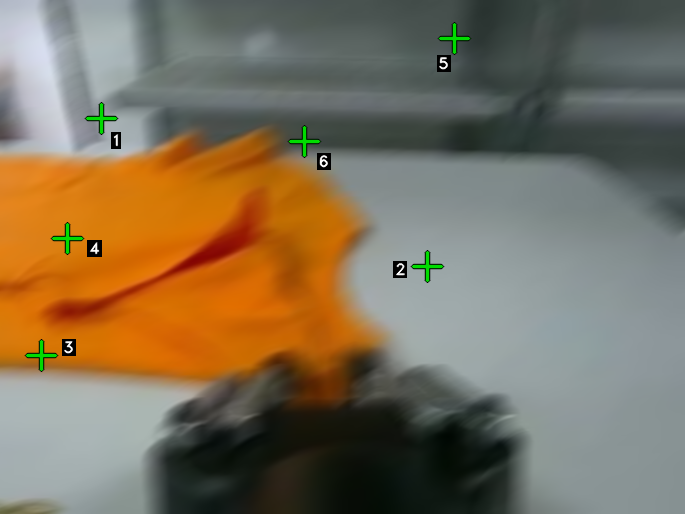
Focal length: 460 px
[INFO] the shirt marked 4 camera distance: 0.340 m.
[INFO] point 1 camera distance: 1.045 m.
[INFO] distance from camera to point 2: 0.333 m.
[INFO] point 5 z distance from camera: 1.321 m.
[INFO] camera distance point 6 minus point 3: 1.190 m.
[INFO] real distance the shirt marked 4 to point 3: 0.139 m.
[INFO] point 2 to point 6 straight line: 1.159 m.
